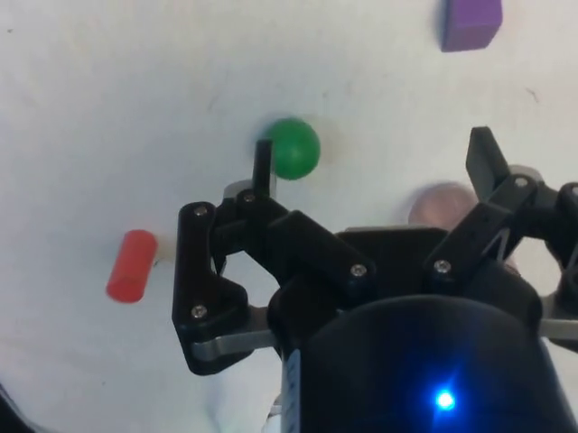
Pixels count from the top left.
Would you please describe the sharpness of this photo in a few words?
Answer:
Somewhat soft and slightly blurry.
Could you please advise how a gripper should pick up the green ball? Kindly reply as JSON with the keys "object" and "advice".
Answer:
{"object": "green ball", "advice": "Centre the fingers on either side of it and close gently, so that it doesn't roll away or slip out."}
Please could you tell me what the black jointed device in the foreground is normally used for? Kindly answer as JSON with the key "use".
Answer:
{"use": "grasping, holding and moving objects"}
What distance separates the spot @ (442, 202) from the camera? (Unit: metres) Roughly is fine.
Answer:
0.44 meters.
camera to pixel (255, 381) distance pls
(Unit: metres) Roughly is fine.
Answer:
0.63 meters.
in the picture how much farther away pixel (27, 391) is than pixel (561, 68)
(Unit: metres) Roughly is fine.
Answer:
0.28 meters.
